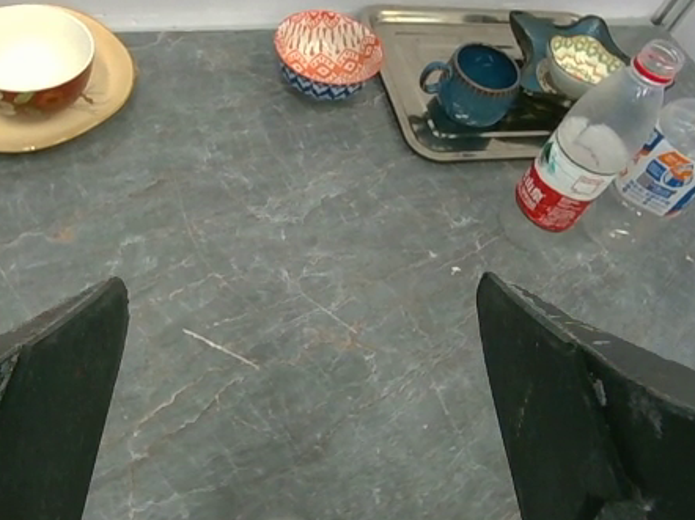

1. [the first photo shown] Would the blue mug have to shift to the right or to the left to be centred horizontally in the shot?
left
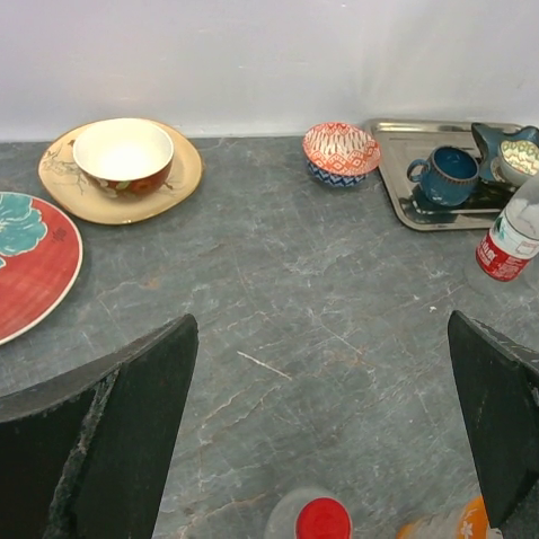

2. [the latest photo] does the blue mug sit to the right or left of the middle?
right
